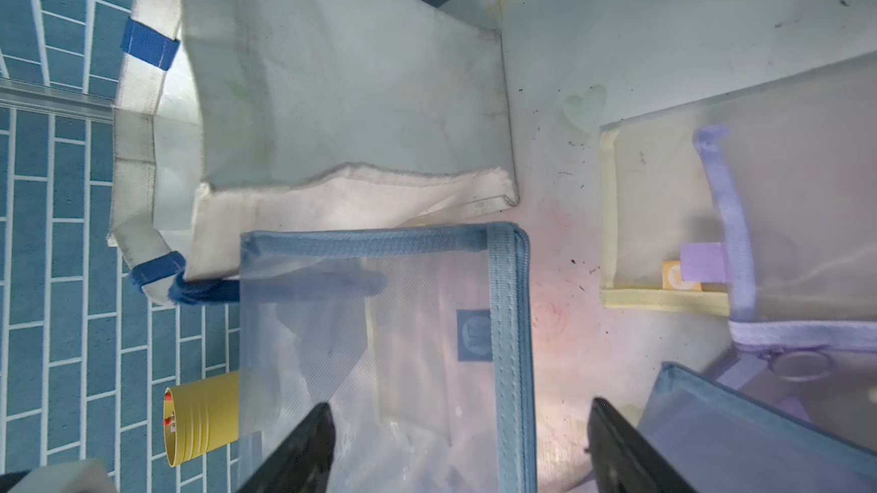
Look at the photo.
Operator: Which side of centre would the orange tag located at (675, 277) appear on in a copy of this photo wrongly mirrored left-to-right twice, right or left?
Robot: Right
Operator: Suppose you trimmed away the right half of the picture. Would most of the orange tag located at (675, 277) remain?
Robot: No
